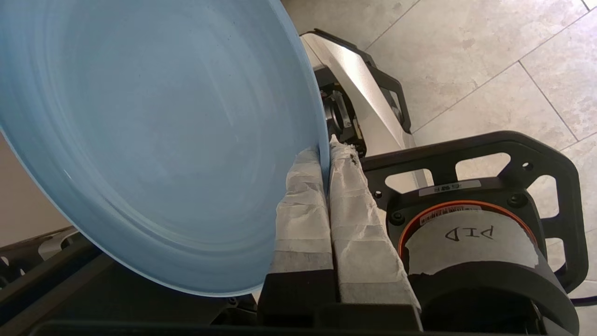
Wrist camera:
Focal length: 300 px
Question: What depth does the camera see the tiled floor at (466, 60) at?
(A) 1397 mm
(B) 2069 mm
(C) 3063 mm
(D) 943 mm
Answer: (D) 943 mm

Question: i need the depth for the surface at (415, 222)
(A) 110 mm
(B) 52 mm
(C) 232 mm
Answer: (C) 232 mm

Question: I want to know how far the surface at (562, 166) is from the camera.
(A) 215 mm
(B) 100 mm
(C) 992 mm
(D) 461 mm
Answer: (A) 215 mm

